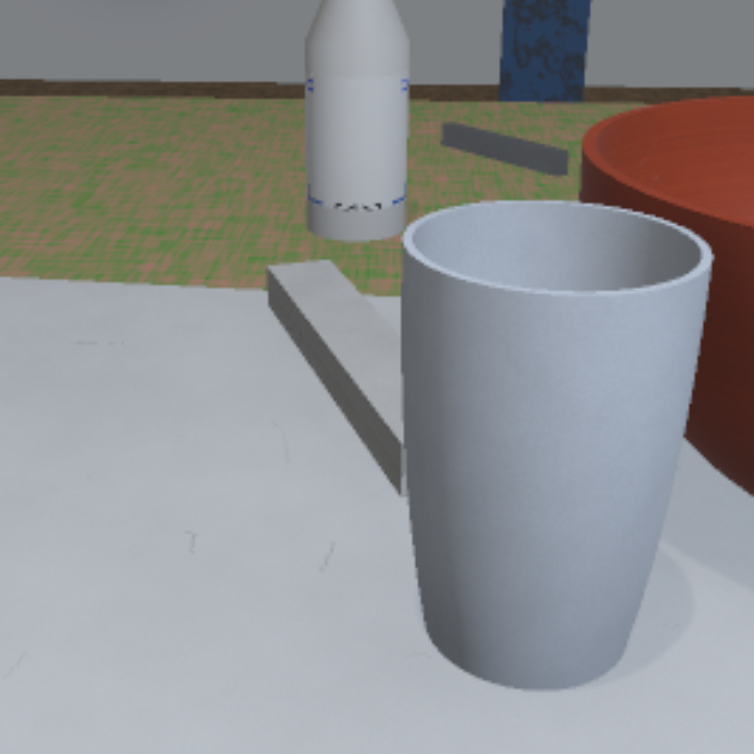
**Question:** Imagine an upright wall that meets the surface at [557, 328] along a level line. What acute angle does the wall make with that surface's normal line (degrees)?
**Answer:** 90 deg.

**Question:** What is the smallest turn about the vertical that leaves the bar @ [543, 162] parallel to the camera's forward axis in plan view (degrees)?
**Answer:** 39 deg.

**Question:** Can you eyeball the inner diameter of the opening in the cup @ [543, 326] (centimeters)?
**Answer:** 5.5 cm.

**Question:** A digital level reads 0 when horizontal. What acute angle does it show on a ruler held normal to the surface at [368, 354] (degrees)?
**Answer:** 90 deg.

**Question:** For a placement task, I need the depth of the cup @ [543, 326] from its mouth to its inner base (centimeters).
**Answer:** 8.6 cm.

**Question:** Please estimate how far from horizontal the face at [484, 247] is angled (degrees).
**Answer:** 90 deg.

